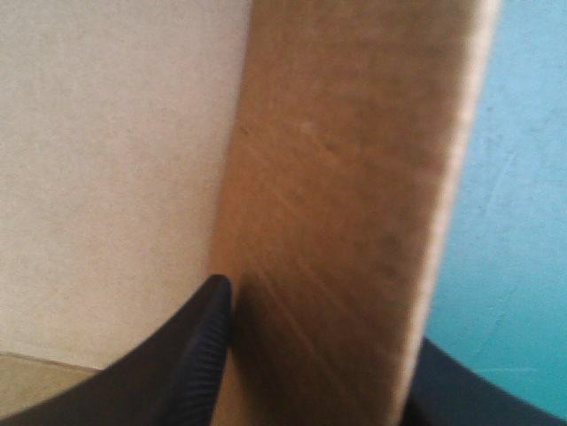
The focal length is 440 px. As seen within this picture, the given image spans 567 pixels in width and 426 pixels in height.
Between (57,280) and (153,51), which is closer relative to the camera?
(153,51)

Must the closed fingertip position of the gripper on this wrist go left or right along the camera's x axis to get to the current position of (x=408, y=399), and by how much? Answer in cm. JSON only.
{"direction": "right", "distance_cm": 1.8}

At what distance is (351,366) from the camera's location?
71mm

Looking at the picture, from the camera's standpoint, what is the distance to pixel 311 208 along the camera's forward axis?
8.9 cm

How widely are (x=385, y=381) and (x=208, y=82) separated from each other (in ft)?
0.41

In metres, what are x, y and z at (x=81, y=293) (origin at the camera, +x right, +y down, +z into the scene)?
(-0.083, 0.042, 0.182)

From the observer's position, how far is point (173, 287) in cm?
18.0

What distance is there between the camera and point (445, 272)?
17.2cm

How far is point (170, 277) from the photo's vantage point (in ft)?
0.59

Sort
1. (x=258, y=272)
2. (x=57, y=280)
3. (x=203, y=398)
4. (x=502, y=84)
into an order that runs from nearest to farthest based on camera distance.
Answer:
(x=203, y=398), (x=258, y=272), (x=502, y=84), (x=57, y=280)

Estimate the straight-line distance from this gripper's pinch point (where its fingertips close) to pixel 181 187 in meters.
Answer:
0.07

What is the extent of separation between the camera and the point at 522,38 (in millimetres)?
151

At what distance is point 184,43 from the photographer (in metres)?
0.16

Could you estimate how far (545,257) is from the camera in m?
0.17

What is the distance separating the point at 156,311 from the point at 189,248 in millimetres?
32

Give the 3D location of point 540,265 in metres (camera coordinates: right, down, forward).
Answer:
(0.099, 0.028, 0.169)

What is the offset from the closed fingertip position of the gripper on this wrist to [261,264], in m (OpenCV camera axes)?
(-0.007, -0.014, -0.011)

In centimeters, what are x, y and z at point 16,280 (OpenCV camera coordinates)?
(-11.0, 3.6, 18.2)

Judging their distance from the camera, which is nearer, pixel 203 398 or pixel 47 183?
pixel 203 398

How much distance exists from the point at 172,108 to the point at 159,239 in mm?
52

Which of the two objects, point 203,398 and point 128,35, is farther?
point 128,35

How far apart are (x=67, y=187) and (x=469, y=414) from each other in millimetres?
159

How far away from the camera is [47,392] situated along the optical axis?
0.19 meters

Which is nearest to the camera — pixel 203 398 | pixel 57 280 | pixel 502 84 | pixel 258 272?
pixel 203 398

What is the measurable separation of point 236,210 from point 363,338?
0.08m

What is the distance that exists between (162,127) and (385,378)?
127 millimetres

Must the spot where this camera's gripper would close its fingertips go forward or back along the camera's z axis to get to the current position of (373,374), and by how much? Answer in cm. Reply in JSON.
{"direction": "back", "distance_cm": 5.5}
